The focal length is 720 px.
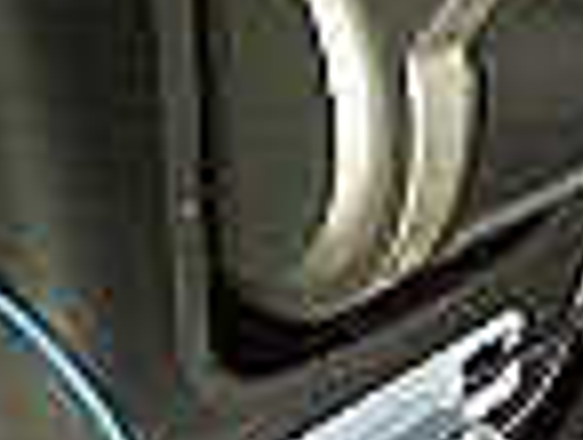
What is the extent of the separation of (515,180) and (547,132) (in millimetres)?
13

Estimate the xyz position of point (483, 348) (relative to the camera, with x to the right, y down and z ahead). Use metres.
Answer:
(0.096, 0.065, 0.364)

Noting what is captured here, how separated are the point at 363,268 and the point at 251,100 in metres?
0.05

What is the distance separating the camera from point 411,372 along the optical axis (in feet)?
1.07

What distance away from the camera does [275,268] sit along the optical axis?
183 millimetres

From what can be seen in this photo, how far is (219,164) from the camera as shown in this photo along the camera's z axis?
187mm

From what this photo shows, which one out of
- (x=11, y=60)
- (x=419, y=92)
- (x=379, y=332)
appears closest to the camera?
(x=419, y=92)

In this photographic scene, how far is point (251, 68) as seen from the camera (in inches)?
6.54

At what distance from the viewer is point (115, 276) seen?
203 mm

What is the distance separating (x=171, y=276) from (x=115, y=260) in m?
0.02

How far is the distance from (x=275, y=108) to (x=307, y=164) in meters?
0.01

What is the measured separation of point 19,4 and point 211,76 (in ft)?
0.16

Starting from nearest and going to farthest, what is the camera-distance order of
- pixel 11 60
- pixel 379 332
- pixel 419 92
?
pixel 419 92
pixel 11 60
pixel 379 332

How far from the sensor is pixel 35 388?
20.7 cm

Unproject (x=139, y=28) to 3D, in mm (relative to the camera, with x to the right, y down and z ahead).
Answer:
(-35, -44, 165)

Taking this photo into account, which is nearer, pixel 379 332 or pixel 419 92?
pixel 419 92

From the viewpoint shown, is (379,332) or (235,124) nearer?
(235,124)

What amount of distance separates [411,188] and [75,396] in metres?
0.13

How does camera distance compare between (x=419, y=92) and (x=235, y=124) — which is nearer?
(x=419, y=92)

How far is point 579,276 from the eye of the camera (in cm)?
41.8

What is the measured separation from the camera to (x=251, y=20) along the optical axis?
0.16 metres

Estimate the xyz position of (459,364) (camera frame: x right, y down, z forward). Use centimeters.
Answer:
(8.1, 7.0, 35.1)

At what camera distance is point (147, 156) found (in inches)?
7.08
